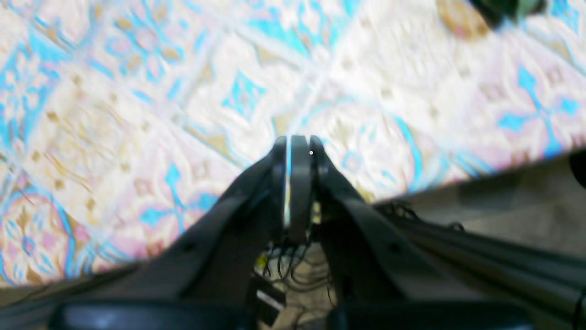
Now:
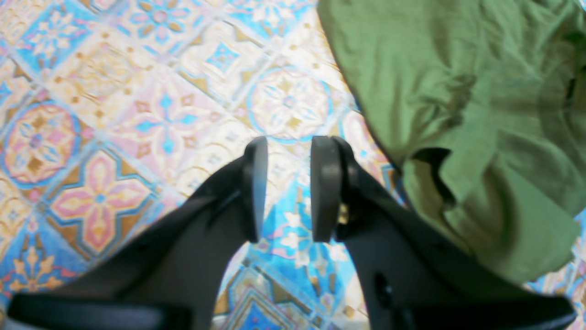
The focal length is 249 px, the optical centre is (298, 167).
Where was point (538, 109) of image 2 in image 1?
out of view
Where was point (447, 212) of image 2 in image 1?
out of view
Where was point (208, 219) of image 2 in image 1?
on the gripper
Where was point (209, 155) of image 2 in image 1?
out of view
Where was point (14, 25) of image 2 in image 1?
out of view
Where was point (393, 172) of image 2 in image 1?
out of view
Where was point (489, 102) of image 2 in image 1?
out of view
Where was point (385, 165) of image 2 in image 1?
out of view
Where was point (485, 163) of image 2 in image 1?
out of view
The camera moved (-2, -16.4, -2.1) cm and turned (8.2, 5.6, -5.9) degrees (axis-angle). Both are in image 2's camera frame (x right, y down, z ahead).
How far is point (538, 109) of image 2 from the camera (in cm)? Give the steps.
In image 1: out of view, so can't triangulate
Estimated depth ≈ 25.8 cm
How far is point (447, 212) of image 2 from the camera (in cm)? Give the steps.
In image 1: out of view, so can't triangulate
Estimated depth ≈ 21.9 cm
